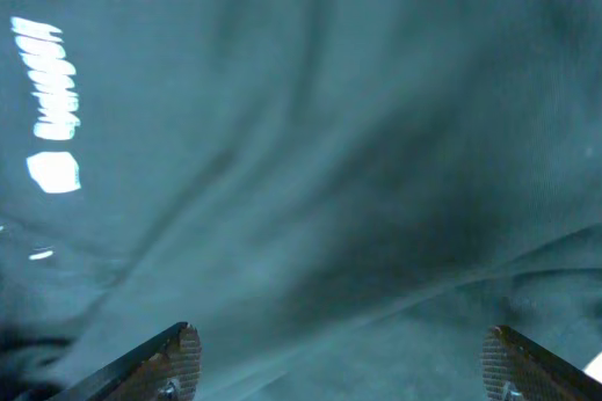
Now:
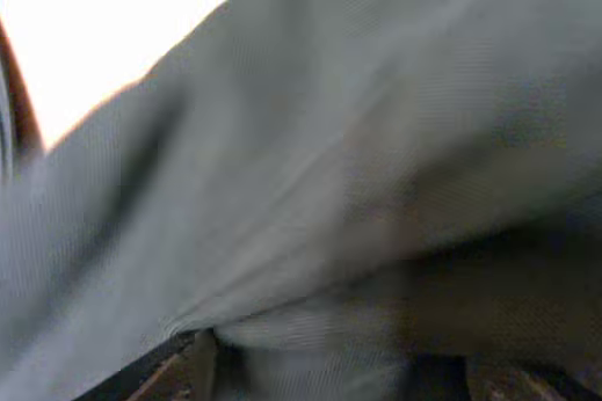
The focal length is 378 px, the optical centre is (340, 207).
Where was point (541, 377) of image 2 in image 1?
on the gripper
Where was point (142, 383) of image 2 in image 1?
on the gripper
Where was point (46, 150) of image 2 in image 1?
out of view
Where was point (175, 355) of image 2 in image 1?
on the gripper
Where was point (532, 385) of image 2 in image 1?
on the gripper
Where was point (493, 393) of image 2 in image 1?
on the gripper
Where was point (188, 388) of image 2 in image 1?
on the gripper
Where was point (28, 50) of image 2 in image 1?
out of view
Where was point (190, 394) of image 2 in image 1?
on the gripper
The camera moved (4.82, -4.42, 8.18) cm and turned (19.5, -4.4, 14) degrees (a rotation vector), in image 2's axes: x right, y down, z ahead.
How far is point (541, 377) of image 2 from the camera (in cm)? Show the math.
Same point in image 1: it moves with the camera, so can't triangulate
Estimated depth ≈ 6.5 cm
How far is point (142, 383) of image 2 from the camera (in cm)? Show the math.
Same point in image 1: it moves with the camera, so can't triangulate
Estimated depth ≈ 6.3 cm
